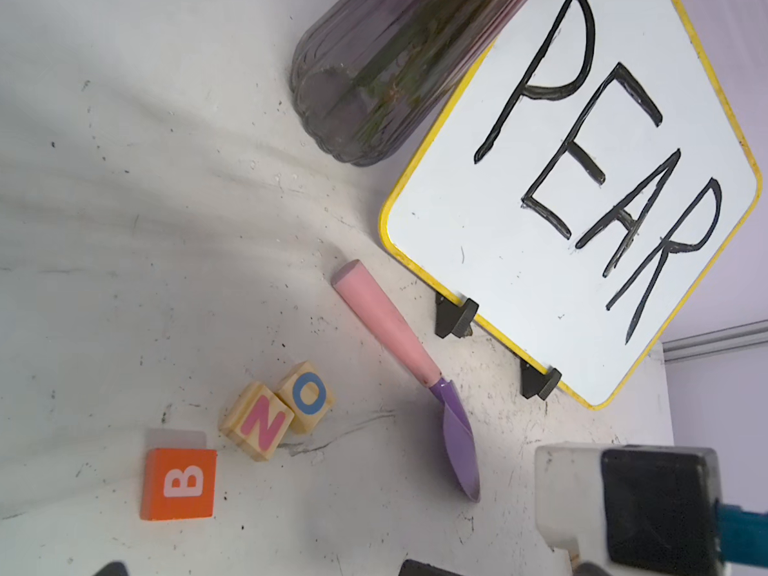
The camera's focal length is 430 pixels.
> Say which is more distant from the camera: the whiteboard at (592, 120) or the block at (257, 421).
The whiteboard.
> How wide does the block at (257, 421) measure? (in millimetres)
My estimate is 31 mm.
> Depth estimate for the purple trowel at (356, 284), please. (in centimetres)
Approximately 29.9 cm.
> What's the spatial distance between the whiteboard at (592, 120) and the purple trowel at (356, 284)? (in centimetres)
Around 24.3 cm.
